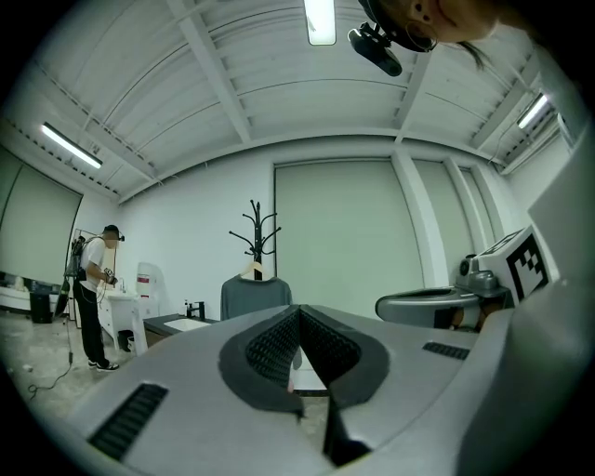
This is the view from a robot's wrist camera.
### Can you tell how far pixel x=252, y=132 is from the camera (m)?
1.463 m

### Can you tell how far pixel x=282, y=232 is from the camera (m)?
1.491 m

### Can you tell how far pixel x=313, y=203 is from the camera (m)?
1.531 m

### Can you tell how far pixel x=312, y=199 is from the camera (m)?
1.543 m

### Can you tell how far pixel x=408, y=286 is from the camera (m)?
1.137 m

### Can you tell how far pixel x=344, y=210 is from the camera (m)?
1.453 m

